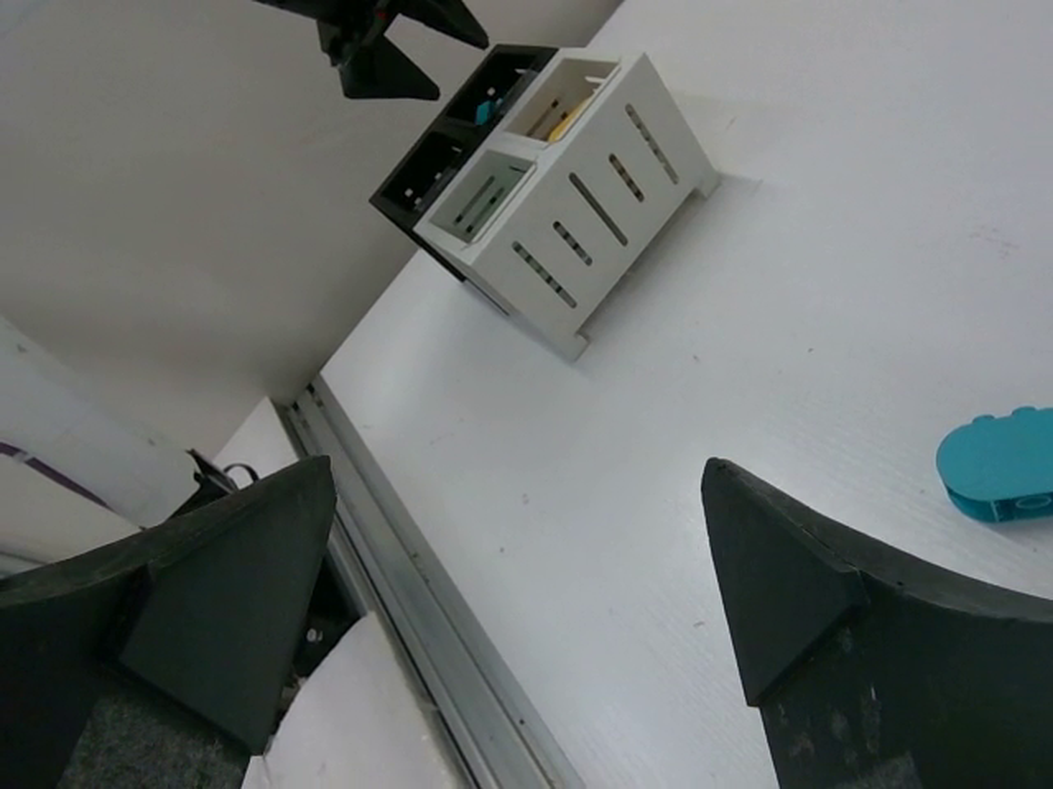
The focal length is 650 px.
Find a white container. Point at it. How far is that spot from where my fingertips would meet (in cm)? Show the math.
Where the fingertips would meet: pixel (515, 473), depth ≈ 14.9 cm
White container: pixel (550, 209), depth ≈ 44.6 cm
Forward = object depth − fingertip depth = 44.6 − 14.9 = 29.7 cm
Right of the fingertips ≈ 1.2 cm
Down from the fingertips ≈ -14.4 cm
Straight-line distance = √(forward² + right² + down²) = √(29.7² + 1.2² + (-14.4)²) = 33.0 cm
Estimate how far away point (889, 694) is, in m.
0.069
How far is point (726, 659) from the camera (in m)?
0.339
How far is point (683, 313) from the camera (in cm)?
47.3
